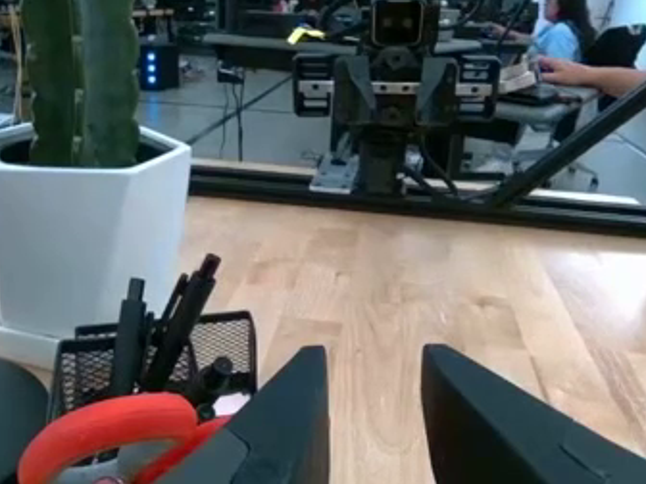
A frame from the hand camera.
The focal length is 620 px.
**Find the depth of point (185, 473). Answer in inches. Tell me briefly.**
In camera coordinates, point (185, 473) has a depth of 2.5 in.

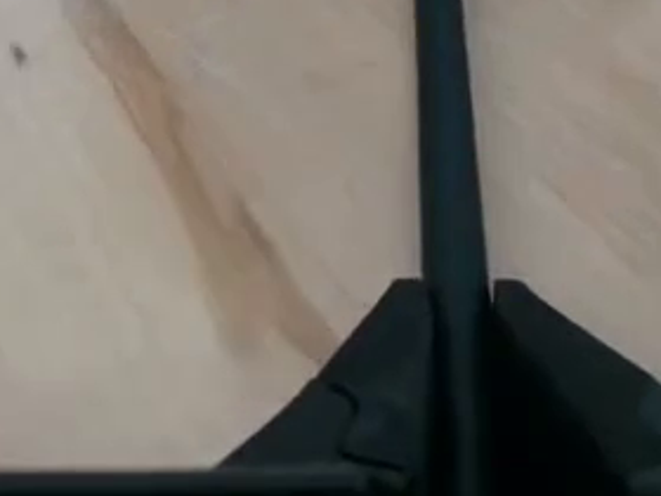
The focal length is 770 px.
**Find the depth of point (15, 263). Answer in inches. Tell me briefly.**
In camera coordinates, point (15, 263) has a depth of 4.3 in.

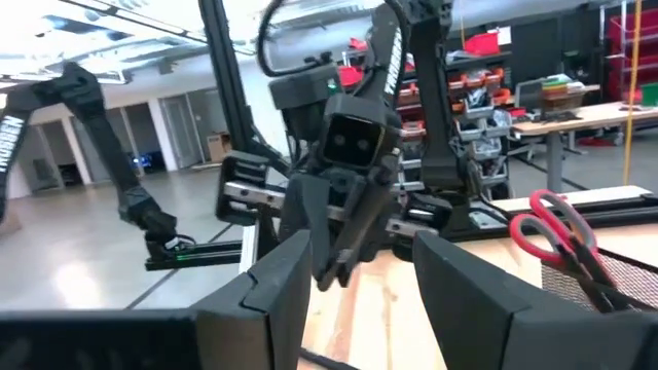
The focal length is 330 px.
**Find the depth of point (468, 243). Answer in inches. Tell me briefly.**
In camera coordinates, point (468, 243) has a depth of 22.4 in.

